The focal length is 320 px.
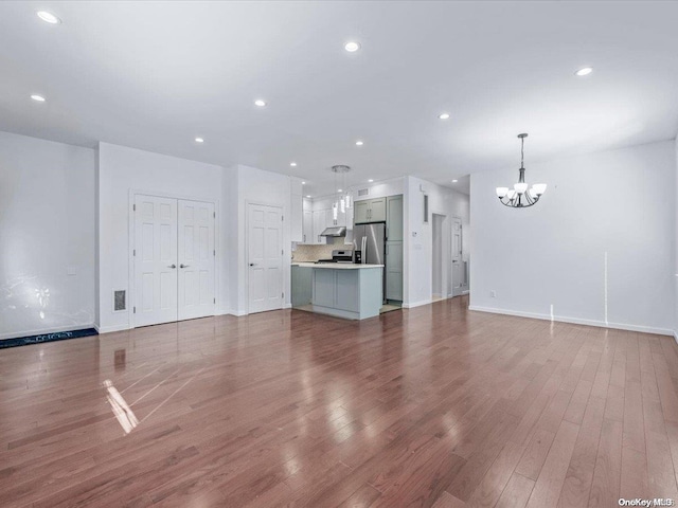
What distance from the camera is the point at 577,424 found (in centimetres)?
228

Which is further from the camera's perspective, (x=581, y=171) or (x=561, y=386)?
(x=581, y=171)

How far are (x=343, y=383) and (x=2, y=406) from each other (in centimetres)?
278

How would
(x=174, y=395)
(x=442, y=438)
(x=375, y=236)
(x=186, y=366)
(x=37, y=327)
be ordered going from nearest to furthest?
(x=442, y=438) → (x=174, y=395) → (x=186, y=366) → (x=37, y=327) → (x=375, y=236)

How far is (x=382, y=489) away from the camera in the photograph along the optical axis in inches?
64.6

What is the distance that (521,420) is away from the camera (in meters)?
2.32

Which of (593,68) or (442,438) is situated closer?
(442,438)

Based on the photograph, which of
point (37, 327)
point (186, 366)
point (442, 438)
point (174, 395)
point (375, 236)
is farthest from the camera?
point (375, 236)

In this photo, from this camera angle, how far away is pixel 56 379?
3088mm

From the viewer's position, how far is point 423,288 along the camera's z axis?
7.47m

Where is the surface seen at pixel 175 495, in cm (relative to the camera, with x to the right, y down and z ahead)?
(-83, 123, 160)

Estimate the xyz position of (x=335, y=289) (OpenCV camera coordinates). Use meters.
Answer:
(-0.07, 0.69, 6.17)

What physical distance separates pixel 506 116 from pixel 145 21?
3.86m

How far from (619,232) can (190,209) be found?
7364 millimetres

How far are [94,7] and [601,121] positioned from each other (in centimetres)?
537

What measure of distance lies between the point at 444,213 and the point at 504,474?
7.11 meters

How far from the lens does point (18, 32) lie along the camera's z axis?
7.97 ft

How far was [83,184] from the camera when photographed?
5141 millimetres

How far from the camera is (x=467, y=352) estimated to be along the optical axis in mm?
3852

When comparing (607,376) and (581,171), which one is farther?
(581,171)

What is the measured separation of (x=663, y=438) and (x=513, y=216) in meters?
4.70

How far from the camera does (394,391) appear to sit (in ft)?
9.21

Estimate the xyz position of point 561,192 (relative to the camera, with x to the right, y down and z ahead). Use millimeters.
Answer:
(3970, -1103, 5617)
